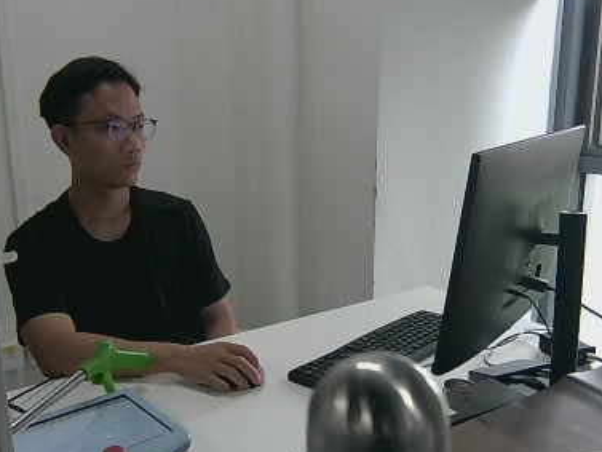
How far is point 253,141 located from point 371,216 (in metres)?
0.639

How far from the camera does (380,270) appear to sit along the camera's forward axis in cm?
252.1

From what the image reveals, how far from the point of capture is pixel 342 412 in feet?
0.368

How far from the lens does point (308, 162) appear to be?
2.661 m

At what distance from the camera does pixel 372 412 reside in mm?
110

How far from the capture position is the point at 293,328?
1.599 meters

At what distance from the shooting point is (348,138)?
2.498 meters

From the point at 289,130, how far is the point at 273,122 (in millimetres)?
64

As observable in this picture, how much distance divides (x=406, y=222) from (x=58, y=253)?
1313mm

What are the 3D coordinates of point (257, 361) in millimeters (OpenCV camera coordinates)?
(-77, 243, 1321)

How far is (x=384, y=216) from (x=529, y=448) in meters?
1.626

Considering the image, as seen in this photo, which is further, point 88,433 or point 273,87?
point 273,87

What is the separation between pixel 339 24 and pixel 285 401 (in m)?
1.555

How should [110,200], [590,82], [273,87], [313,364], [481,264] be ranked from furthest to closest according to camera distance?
[590,82], [273,87], [110,200], [313,364], [481,264]

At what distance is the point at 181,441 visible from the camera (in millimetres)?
1070

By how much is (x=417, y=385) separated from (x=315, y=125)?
2527 millimetres

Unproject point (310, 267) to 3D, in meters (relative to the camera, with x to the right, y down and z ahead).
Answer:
(0.036, 0.153, 2.733)

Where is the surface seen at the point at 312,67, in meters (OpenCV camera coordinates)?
(0.039, -0.541, 2.591)

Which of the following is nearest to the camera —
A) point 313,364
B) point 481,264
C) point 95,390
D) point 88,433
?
point 481,264

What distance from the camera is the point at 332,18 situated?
8.145 feet

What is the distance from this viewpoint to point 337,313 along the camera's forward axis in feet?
5.531

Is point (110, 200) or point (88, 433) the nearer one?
point (88, 433)

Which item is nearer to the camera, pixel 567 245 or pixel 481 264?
pixel 481 264
